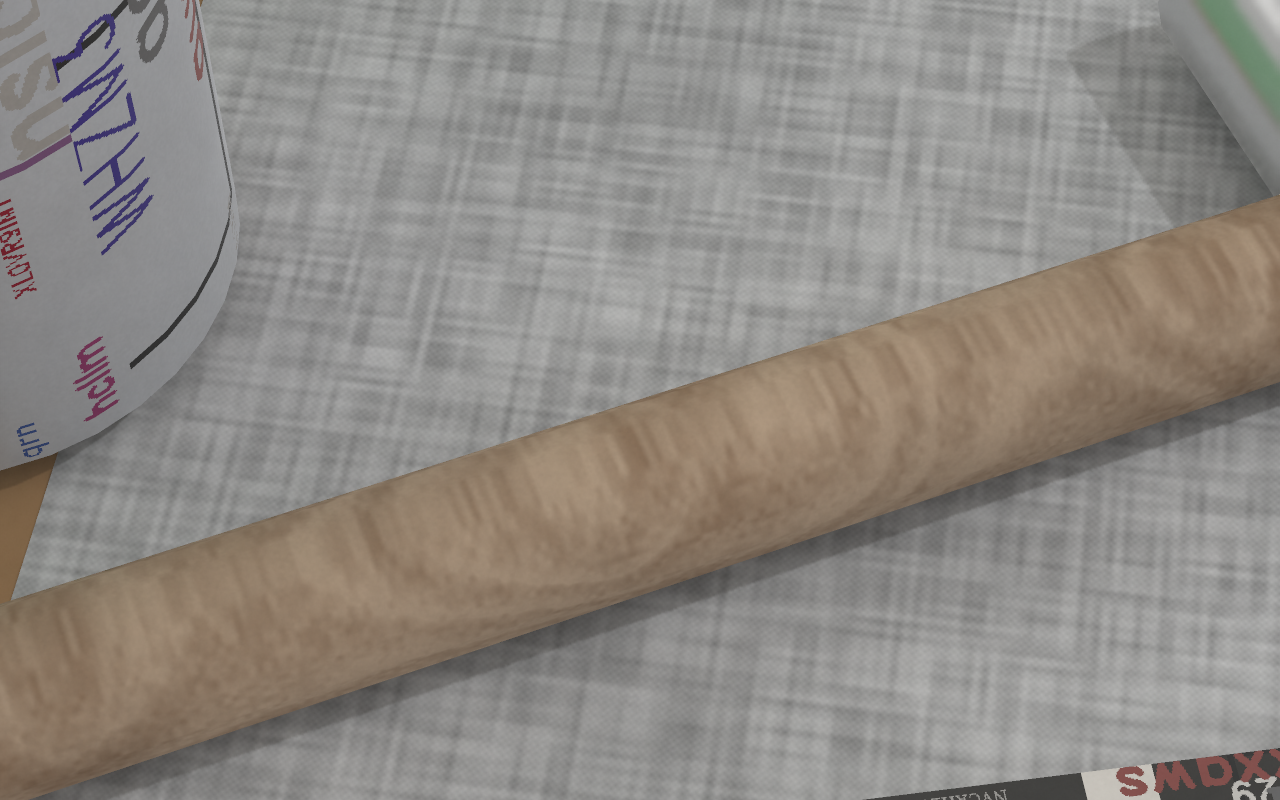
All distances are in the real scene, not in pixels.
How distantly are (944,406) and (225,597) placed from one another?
9.7cm

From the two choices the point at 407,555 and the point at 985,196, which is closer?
the point at 407,555

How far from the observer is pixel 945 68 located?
1.508 feet

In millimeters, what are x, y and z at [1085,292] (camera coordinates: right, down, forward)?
(60, -14, 402)

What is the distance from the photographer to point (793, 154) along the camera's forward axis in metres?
0.450

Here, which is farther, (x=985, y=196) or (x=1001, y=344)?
(x=985, y=196)

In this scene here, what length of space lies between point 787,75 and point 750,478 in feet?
0.305

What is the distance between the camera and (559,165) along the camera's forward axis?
44.9 centimetres

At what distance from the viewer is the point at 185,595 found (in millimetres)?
376

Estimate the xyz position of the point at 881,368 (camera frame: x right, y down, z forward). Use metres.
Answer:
(0.032, -0.004, 0.395)

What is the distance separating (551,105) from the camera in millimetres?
456

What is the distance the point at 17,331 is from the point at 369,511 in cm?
5.2

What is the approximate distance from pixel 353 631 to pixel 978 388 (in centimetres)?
8.8

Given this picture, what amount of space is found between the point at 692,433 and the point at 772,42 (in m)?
0.096

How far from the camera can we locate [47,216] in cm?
37.7

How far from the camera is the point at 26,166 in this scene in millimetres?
368

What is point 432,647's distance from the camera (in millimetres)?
384

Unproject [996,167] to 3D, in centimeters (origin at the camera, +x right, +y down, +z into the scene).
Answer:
(5.3, -3.5, 44.8)

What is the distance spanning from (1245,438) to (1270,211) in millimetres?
32

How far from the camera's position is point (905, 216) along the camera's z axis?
443 millimetres
